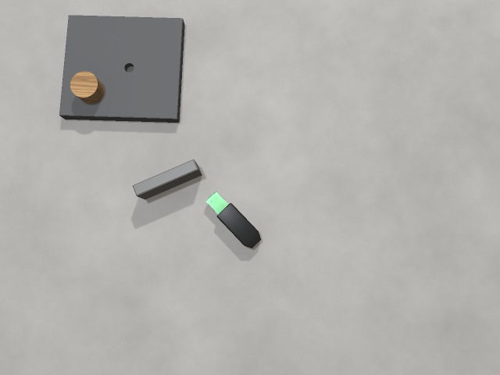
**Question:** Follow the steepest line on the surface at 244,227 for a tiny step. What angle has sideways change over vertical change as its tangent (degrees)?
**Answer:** 90 deg

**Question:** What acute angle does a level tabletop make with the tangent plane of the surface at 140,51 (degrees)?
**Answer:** 0 deg

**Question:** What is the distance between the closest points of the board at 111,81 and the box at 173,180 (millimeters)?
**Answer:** 40 millimeters

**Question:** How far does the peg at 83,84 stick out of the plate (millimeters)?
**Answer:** 16 millimeters

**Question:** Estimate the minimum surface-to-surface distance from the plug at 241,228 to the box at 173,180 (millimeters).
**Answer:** 19 millimeters

